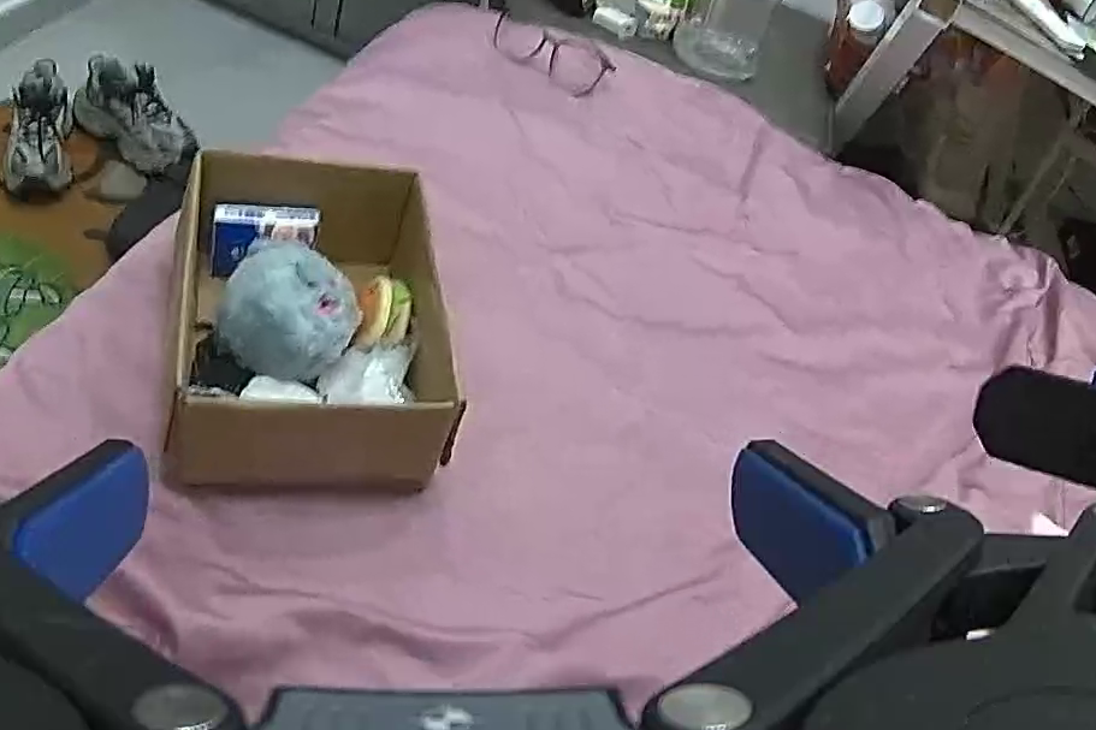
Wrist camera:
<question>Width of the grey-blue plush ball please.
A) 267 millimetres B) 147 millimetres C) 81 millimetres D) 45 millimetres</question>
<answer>C</answer>
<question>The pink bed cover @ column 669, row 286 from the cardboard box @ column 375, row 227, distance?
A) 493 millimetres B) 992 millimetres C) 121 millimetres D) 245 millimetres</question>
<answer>D</answer>
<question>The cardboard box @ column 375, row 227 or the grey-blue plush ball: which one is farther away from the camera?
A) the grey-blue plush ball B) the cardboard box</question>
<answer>B</answer>
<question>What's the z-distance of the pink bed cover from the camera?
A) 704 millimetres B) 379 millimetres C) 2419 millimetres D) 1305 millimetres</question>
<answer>A</answer>
